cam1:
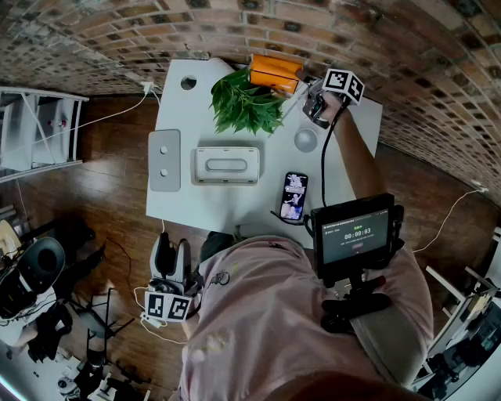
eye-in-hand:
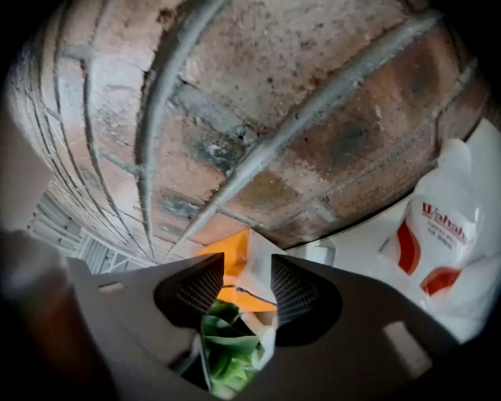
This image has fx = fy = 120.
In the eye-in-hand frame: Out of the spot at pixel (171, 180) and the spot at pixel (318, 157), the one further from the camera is the spot at pixel (171, 180).
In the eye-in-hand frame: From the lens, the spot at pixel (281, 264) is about 7.9 cm away.
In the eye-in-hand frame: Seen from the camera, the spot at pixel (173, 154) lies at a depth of 6.5 cm.
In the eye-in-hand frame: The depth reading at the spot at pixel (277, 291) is 8.3 cm.
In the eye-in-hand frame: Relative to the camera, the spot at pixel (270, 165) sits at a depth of 7.0 cm.
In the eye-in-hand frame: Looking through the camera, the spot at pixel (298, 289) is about 5.8 cm away.
